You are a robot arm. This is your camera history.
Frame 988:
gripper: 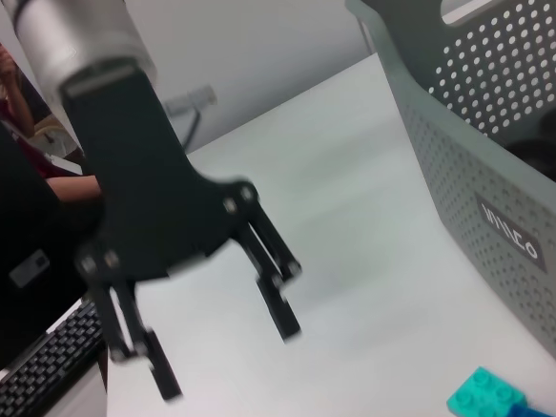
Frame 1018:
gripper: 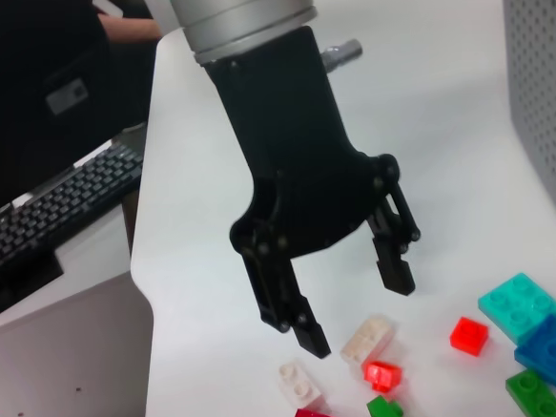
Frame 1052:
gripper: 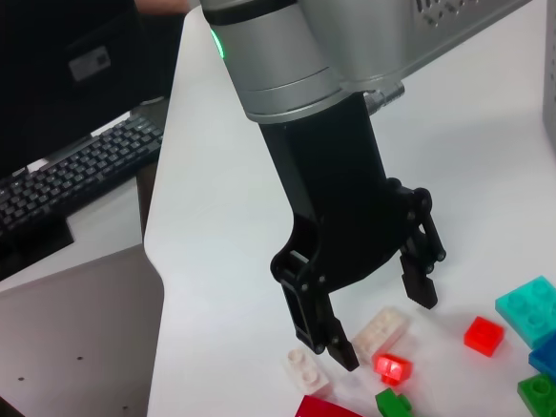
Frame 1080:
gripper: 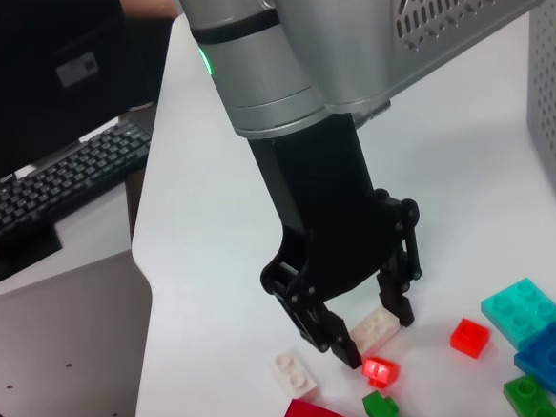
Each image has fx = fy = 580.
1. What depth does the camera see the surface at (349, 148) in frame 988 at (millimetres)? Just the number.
604
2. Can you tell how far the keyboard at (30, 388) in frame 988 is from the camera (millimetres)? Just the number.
846
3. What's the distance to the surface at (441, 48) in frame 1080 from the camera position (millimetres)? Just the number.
200
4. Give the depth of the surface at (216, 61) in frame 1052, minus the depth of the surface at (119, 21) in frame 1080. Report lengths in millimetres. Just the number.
-123
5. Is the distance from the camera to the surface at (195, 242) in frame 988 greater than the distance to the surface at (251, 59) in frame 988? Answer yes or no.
No
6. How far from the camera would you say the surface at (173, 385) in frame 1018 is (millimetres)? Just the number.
364
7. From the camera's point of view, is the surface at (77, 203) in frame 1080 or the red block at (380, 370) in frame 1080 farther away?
surface at (77, 203) in frame 1080
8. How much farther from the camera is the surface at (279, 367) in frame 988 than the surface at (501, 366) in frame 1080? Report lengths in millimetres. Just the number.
117
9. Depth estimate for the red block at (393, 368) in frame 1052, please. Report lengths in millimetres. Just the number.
309
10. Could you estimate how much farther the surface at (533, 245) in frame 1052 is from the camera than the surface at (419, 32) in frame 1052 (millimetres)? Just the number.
156
